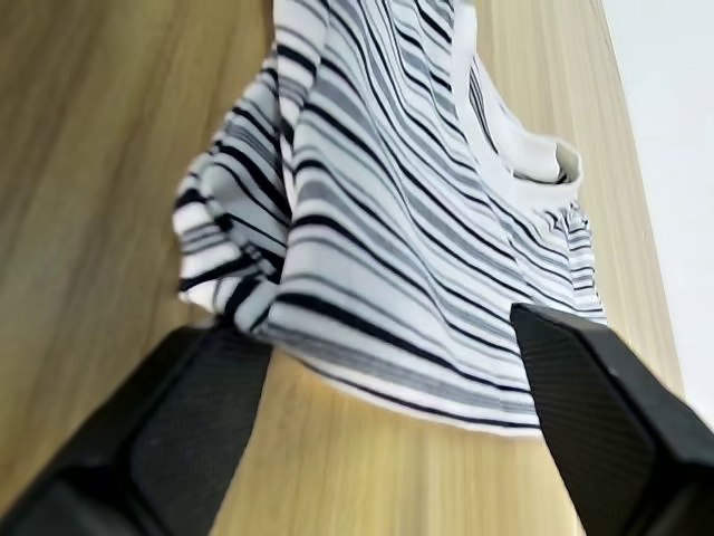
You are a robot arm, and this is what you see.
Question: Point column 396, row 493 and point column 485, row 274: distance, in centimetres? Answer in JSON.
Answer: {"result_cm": 11.9}

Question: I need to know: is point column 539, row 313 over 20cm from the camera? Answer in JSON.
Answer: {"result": false}

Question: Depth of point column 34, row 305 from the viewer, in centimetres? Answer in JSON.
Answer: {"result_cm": 8.2}

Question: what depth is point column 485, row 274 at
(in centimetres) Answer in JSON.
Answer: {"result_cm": 19.1}

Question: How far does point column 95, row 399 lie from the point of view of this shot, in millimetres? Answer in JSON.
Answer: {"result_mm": 87}

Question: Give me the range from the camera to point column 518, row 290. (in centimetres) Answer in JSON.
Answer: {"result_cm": 19.2}

